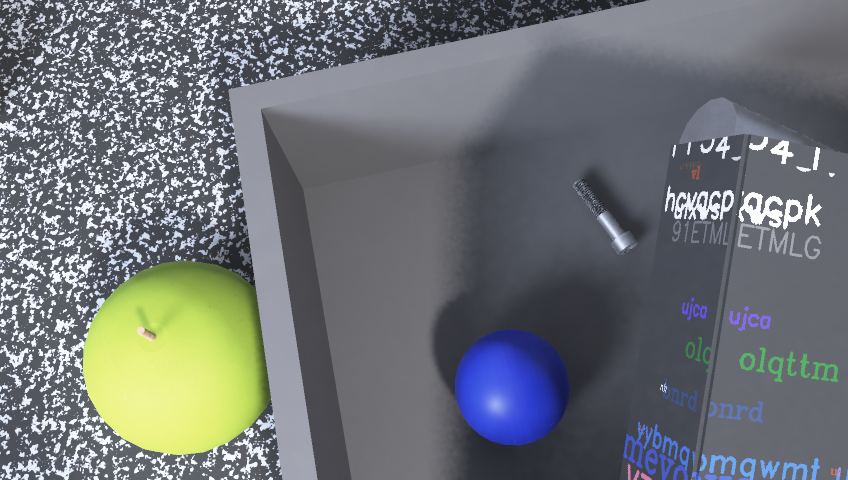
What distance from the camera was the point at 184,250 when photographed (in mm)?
341

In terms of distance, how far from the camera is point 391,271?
1.080 feet

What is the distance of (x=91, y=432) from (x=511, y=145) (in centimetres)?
20.8

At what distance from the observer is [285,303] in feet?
0.828

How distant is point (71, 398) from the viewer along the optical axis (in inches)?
12.72

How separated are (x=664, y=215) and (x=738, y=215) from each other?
0.029 m

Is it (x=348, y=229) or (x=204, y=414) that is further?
(x=348, y=229)

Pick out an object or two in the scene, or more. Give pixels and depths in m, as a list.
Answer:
- ball (512, 387): 0.270 m

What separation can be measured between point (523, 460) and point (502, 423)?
0.037 m

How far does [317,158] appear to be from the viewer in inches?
12.57

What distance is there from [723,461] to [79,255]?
27.6cm

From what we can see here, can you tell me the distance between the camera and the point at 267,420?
315mm

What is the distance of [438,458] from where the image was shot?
0.304m

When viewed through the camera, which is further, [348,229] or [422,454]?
[348,229]

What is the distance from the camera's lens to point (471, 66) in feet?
0.912

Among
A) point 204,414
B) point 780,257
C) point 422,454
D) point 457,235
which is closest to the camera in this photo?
point 780,257

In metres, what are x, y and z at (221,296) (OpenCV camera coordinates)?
(-0.069, 0.019, 0.275)

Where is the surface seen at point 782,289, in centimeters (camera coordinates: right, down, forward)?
(7.7, 1.1, 17.2)
